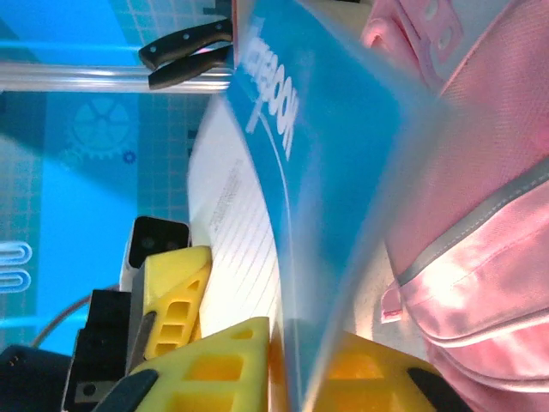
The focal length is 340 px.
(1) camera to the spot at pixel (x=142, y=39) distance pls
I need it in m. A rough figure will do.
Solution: Approximately 0.64 m.
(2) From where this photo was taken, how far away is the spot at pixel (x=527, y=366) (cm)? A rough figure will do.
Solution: Approximately 17 cm.
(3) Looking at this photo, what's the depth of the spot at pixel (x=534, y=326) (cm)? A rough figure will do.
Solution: Approximately 16 cm.
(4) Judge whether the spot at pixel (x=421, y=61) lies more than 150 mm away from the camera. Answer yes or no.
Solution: Yes.
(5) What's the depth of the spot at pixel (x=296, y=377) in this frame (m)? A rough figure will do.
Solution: Approximately 0.07 m.
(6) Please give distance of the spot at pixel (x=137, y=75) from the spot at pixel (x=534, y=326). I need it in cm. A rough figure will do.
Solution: Approximately 78 cm.
